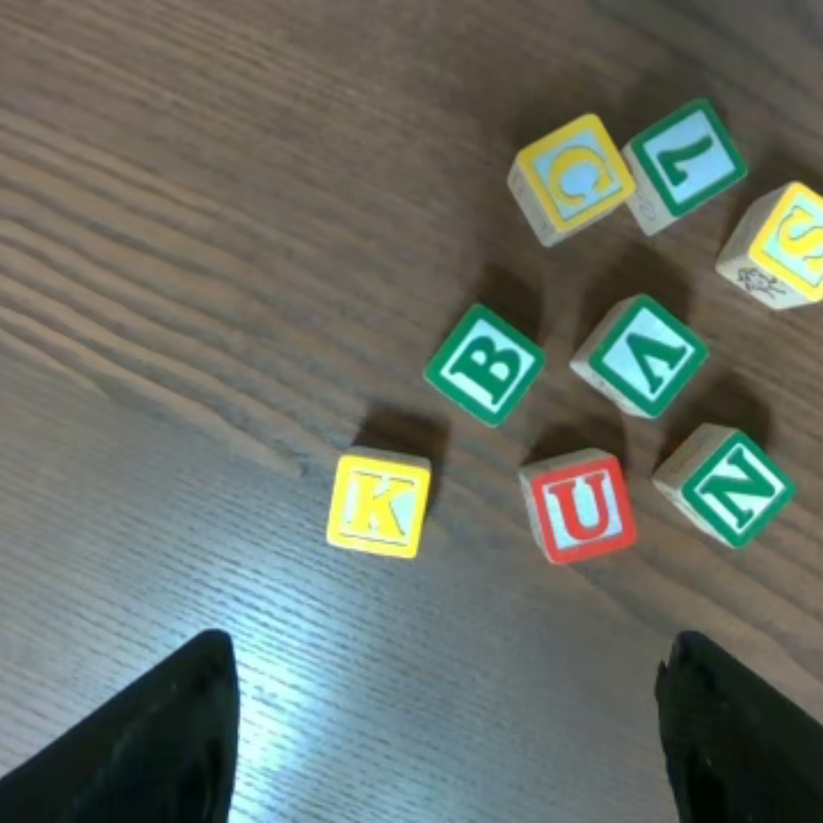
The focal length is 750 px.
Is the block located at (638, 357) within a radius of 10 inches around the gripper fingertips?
Yes.
